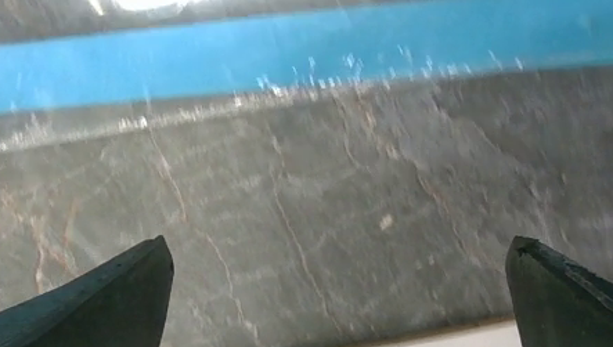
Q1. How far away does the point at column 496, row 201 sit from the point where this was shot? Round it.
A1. About 0.19 meters

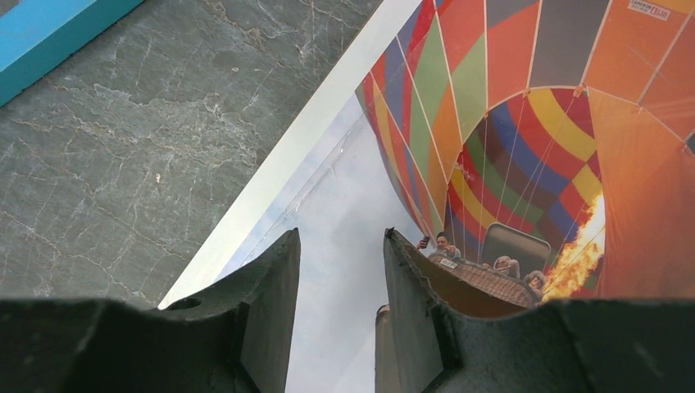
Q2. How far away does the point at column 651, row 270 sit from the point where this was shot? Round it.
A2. About 0.21 meters

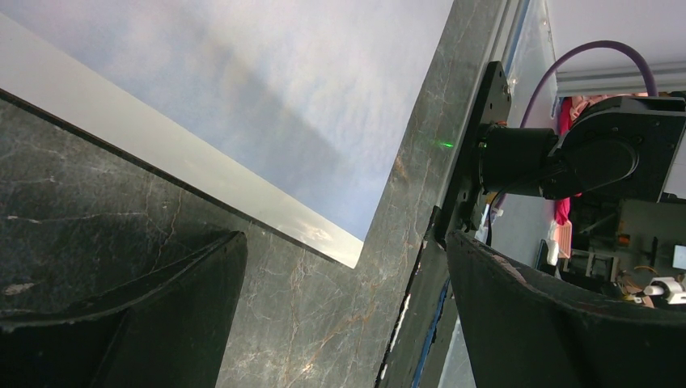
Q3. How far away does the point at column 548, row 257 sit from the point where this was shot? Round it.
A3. About 0.68 meters

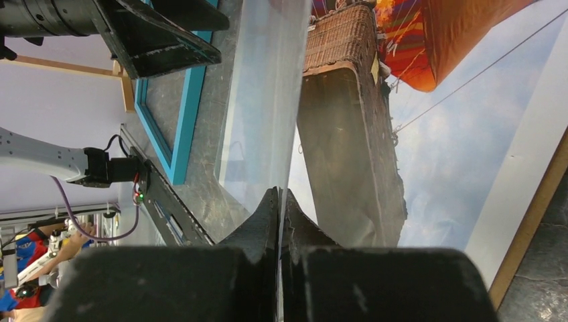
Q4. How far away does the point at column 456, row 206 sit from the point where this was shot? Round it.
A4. About 0.16 meters

